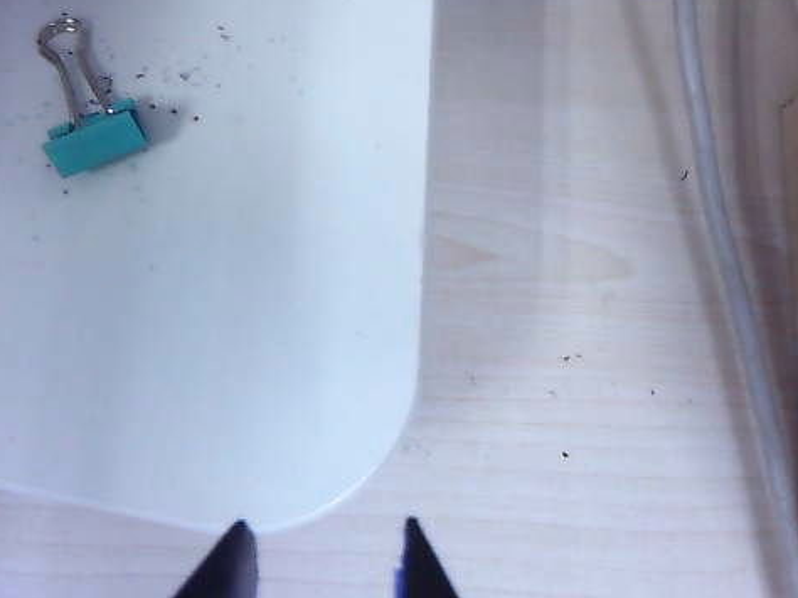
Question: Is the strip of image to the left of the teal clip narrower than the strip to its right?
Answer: Yes

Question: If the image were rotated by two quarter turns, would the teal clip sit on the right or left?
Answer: Right

